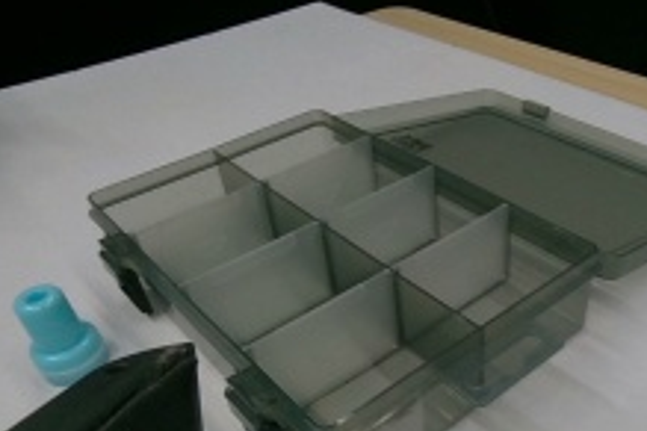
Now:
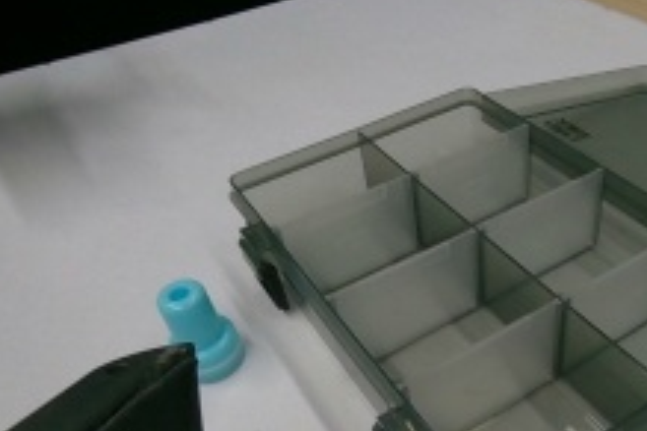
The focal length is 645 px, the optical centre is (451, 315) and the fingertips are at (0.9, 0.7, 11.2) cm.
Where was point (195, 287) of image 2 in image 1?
[53, 291]
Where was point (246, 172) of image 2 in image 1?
[106, 190]
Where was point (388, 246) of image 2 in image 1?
[244, 246]
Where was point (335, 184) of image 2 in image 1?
[193, 198]
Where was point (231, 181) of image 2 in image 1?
[91, 199]
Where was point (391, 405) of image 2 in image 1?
[238, 368]
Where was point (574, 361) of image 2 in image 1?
[416, 331]
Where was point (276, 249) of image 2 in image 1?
[134, 254]
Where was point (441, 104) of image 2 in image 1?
[293, 125]
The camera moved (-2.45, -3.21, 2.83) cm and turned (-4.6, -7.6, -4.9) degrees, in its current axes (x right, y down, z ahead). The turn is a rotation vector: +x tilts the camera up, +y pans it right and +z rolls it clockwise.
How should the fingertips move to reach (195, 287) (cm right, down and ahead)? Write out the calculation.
Same point in image 1: (53, 291)
Lens distortion: small
Corrected for the turn = (53, 291) rotated by (4.6, 7.6, 4.9) degrees = (165, 214)
Parallax in y = 214 - 287 = -73 px
Pixels from centre = 214 - 315 = -101 px
Depth = (focal length · move down - pixels from centre · move ahead) / parallax = (645 · (-3.21) - (-101) · 2.83) / (-73) = (-2070.45 - (-285.83)) / (-73) = -1784.62 / (-73) = 24.4 cm
Right of the camera = (x - centre x) · depth / focal length = (195 - 451) · 24.4 / 645 = -9.7 cm
Down from the camera = (y - centre y) · depth / focal length = (287 - 315) · 24.4 / 645 = -1.1 cm
From the fingertips = (right, down, depth) - fingertips = (-9.7, -1.1, 24.4) - (0.9, 0.7, 11.2) = (-10.6, -1.8, 13.2) cm
Between the fingers? no
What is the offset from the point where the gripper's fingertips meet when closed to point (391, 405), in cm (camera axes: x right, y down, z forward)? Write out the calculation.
Same point in image 1: (238, 368)
Lens distortion: small
Corrected for the turn = (238, 368) rotated by (4.6, 7.6, 4.9) degrees = (328, 301)
Parallax in y = 301 - 405 = -104 px
Pixels from centre = 301 - 315 = -14 px
Depth = (focal length · move down - pixels from centre · move ahead) / parallax = (645 · (-3.21) - (-14) · 2.83) / (-104) = (-2070.45 - (-39.62)) / (-104) = -2030.83 / (-104) = 19.5 cm
Right of the camera = (x - centre x) · depth / focal length = (391 - 451) · 19.5 / 645 = -1.8 cm
Down from the camera = (y - centre y) · depth / focal length = (405 - 315) · 19.5 / 645 = 2.7 cm
From the fingertips = (right, down, depth) - fingertips = (-1.8, 2.7, 19.5) - (0.9, 0.7, 11.2) = (-2.7, 2.0, 8.3) cm
Between the fingers? no
